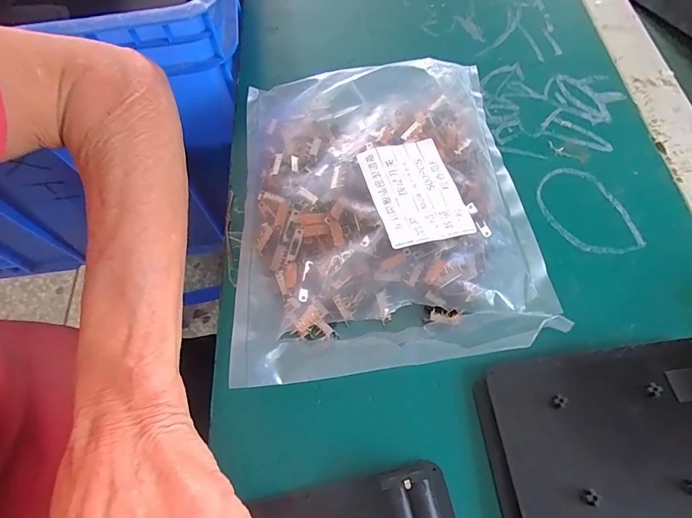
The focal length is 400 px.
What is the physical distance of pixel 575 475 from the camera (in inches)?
7.48

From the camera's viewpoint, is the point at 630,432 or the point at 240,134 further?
the point at 240,134

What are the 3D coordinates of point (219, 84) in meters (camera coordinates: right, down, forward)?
(-0.105, -0.145, 0.334)

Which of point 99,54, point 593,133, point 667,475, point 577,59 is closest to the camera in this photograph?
point 667,475

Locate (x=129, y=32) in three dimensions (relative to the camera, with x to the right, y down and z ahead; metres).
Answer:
(-0.149, -0.156, 0.275)

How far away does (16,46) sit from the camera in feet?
0.669

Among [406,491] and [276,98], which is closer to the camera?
[406,491]

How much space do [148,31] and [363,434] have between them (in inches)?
11.67

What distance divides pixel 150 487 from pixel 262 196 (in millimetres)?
163

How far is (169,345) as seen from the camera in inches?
7.55

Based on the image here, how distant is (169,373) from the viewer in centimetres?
18.7

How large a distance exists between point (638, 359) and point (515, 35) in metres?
0.268

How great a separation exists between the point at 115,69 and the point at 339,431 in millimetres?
237

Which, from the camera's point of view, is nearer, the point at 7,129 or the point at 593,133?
the point at 7,129

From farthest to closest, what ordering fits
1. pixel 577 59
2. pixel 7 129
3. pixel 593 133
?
pixel 577 59, pixel 593 133, pixel 7 129

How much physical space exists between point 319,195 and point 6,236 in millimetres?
475

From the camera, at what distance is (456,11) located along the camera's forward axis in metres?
0.353

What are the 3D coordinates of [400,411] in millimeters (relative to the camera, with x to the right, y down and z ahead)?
(28, 80, 213)

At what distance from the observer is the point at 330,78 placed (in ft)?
0.878

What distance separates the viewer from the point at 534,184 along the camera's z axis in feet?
0.880

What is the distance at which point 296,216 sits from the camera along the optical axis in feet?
0.791

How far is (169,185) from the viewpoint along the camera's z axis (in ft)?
0.743
